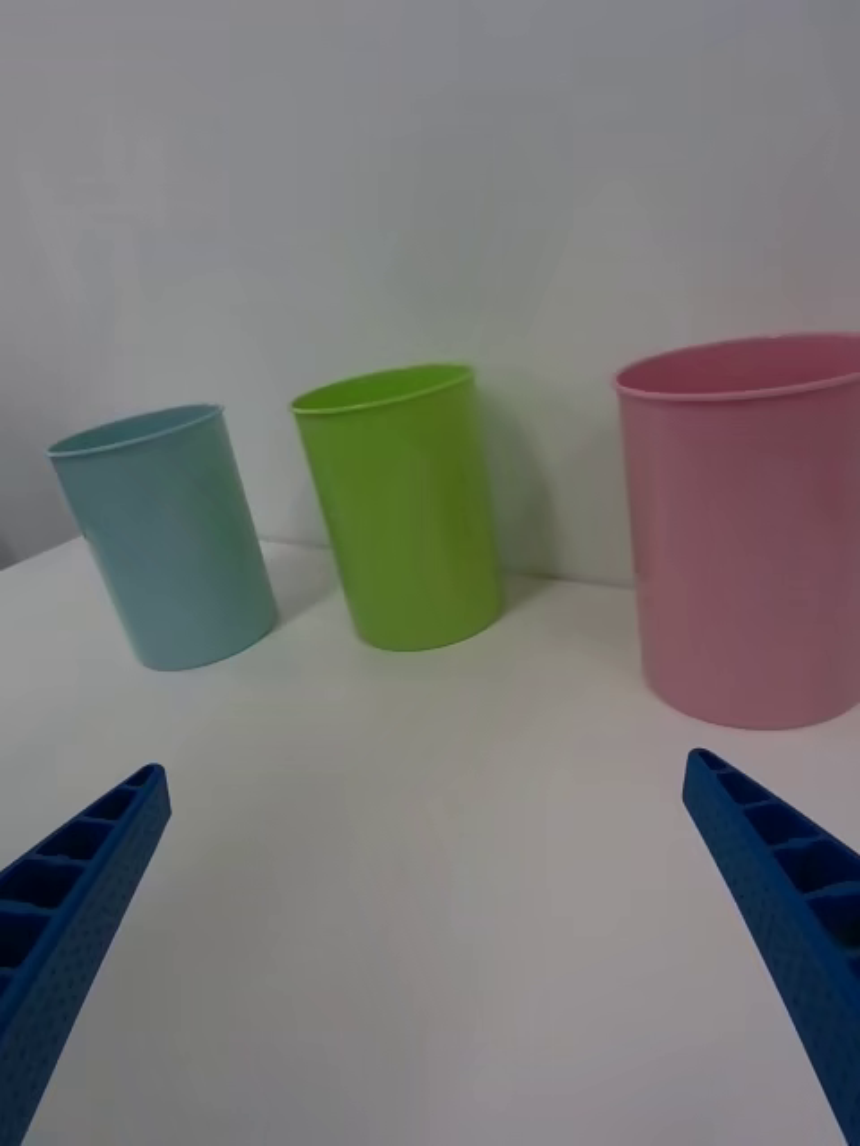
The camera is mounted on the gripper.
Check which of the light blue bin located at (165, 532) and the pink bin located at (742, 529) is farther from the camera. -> The light blue bin
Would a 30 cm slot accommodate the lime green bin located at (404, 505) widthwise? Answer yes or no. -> Yes
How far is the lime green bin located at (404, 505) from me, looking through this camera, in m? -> 0.546 m
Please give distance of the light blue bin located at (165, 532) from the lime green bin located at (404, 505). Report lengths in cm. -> 21.4 cm
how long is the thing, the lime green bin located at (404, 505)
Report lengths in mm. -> 252 mm
